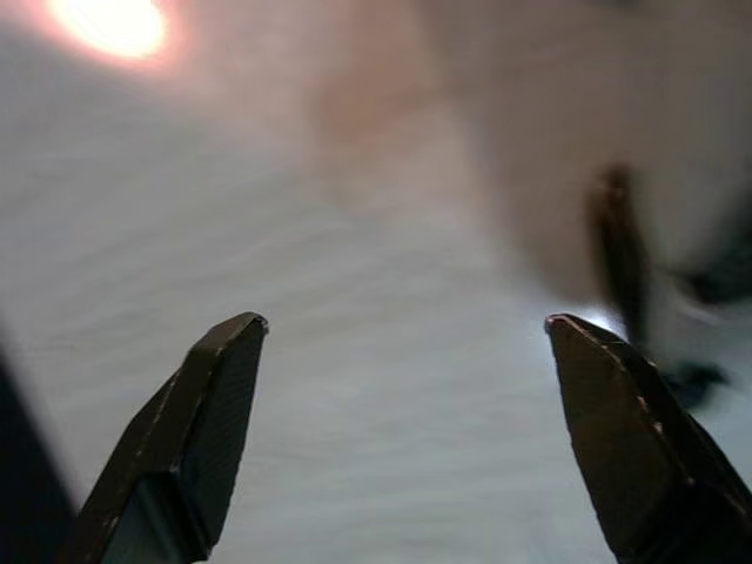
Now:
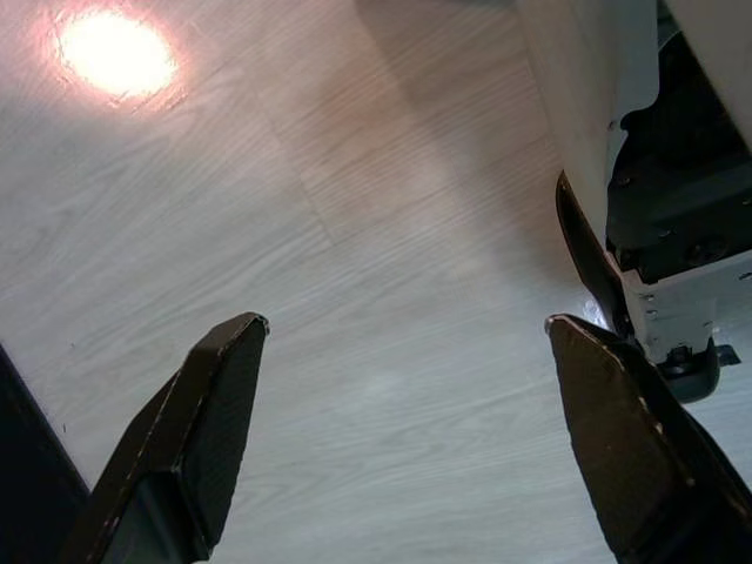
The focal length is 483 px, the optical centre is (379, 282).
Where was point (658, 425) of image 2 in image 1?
on the gripper
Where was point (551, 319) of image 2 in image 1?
on the gripper
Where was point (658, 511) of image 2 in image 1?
on the gripper
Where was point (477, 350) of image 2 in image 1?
hidden
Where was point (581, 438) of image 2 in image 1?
on the gripper
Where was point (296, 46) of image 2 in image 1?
out of view
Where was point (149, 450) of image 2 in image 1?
on the gripper
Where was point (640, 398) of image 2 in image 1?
on the gripper
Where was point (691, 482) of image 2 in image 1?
on the gripper
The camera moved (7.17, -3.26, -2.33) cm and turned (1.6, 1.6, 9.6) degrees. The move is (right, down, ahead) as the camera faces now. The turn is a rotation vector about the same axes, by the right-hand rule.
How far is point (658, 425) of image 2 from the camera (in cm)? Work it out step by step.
In image 1: it moves with the camera, so can't triangulate
Depth by eye ≈ 7.0 cm
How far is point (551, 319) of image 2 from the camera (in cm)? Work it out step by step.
In image 1: it moves with the camera, so can't triangulate
Depth by eye ≈ 10.5 cm
